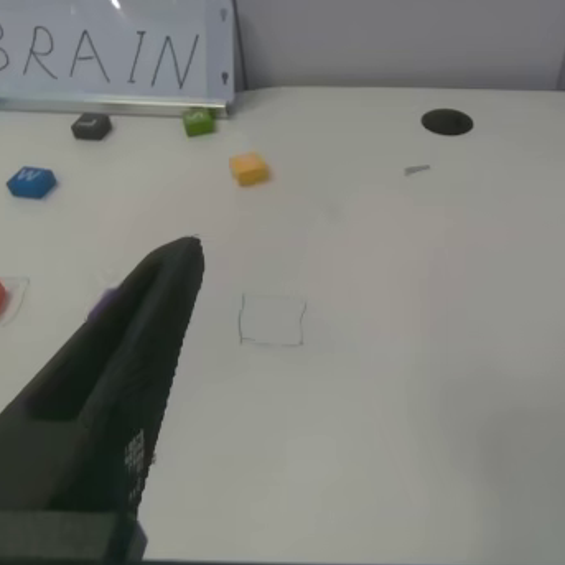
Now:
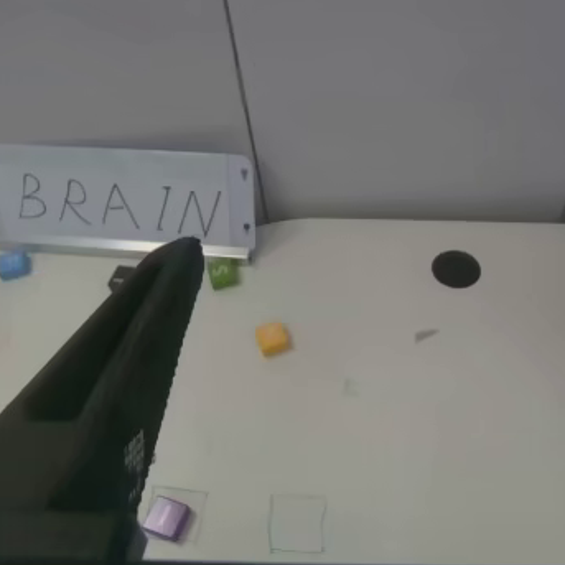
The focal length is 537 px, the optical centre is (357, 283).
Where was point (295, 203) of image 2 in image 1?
[277, 71]
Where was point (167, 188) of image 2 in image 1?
[141, 33]
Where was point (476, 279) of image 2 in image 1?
[469, 129]
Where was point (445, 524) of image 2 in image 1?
[444, 320]
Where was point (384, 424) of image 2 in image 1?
[372, 238]
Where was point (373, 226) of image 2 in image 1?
[358, 92]
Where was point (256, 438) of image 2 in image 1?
[227, 250]
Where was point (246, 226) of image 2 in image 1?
[224, 75]
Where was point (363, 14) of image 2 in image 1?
out of view
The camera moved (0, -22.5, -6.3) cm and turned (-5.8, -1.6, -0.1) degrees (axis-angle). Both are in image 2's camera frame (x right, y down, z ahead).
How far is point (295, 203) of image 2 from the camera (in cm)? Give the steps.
Match in image 1: (277, 71)
Lens distortion: small
Corrected for the turn = (277, 71) rotated by (5.8, 1.6, 0.1) degrees = (289, 6)
Disparity in y = 6 - 203 = -197 px
Pixels from centre = 6 - 283 = -277 px
Depth = (focal length * move down - pixels from centre * move ahead) / disparity = (537 * (-22.5) - (-277) * (-6.3)) / (-197) = (-12082.5 - 1745.1) / (-197) = -13827.6 / (-197) = 70.2 cm
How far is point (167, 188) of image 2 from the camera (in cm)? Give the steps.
Match in image 1: (141, 33)
Lens distortion: small
Corrected for the turn = (141, 33) rotated by (5.8, 1.6, 0.1) degrees = (148, -34)
Disparity in y = -34 - 188 = -222 px
Pixels from centre = -34 - 283 = -317 px
Depth = (focal length * move down - pixels from centre * move ahead) / disparity = (537 * (-22.5) - (-317) * (-6.3)) / (-222) = (-12082.5 - 1997.1) / (-222) = -14079.6 / (-222) = 63.4 cm
